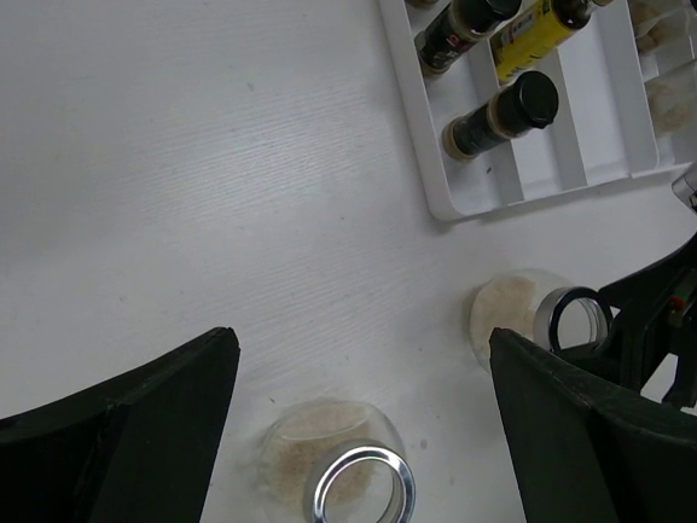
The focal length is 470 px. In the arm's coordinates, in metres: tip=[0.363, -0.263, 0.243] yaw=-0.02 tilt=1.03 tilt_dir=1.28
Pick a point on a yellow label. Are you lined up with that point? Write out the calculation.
Yellow label: at (538, 32)
Going straight down, the gripper lands at: (254, 330)
Gap right in the image ≈ 0.201 m
Gap up in the image ≈ 0.233 m
Image right, in the arm's axes = (cos(yaw), sin(yaw)) = (cos(-0.02), sin(-0.02)) = (1.000, -0.020)
Image up, in the arm's axes = (-sin(yaw), cos(yaw)) = (0.020, 1.000)
Move = gap right × image right + gap up × image up = 0.201 × (1.000, -0.020) + 0.233 × (0.020, 1.000) = (0.206, 0.229) m
Target = tip + move = (0.363, -0.263) + (0.206, 0.229) = (0.569, -0.034) m
Distance to move = √(0.206² + 0.229²) = 0.308 m
Lined up (within 0.02 m)? 0.308 ≥ 0.02, so no
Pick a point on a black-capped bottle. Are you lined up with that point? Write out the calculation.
Black-capped bottle: at (524, 106)
Going straight down, the gripper lands at: (254, 330)
Gap right in the image ≈ 0.168 m
Gap up in the image ≈ 0.157 m
Image right, in the arm's axes = (cos(yaw), sin(yaw)) = (cos(-0.02), sin(-0.02)) = (1.000, -0.020)
Image up, in the arm's axes = (-sin(yaw), cos(yaw)) = (0.020, 1.000)
Move = gap right × image right + gap up × image up = 0.168 × (1.000, -0.020) + 0.157 × (0.020, 1.000) = (0.171, 0.154) m
Target = tip + move = (0.363, -0.263) + (0.171, 0.154) = (0.534, -0.109) m
Distance to move = √(0.171² + 0.154²) = 0.230 m
Lined up (within 0.02 m)? 0.230 ≥ 0.02, so no
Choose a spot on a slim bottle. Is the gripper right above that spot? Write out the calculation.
Slim bottle: at (562, 12)
Going straight down, the gripper lands at: (254, 330)
Gap right in the image ≈ 0.203 m
Gap up in the image ≈ 0.235 m
Image right, in the arm's axes = (cos(yaw), sin(yaw)) = (cos(-0.02), sin(-0.02)) = (1.000, -0.020)
Image up, in the arm's axes = (-sin(yaw), cos(yaw)) = (0.020, 1.000)
Move = gap right × image right + gap up × image up = 0.203 × (1.000, -0.020) + 0.235 × (0.020, 1.000) = (0.208, 0.231) m
Target = tip + move = (0.363, -0.263) + (0.208, 0.231) = (0.571, -0.032) m
Distance to move = √(0.208² + 0.231²) = 0.311 m
Lined up (within 0.02 m)? 0.311 ≥ 0.02, so no
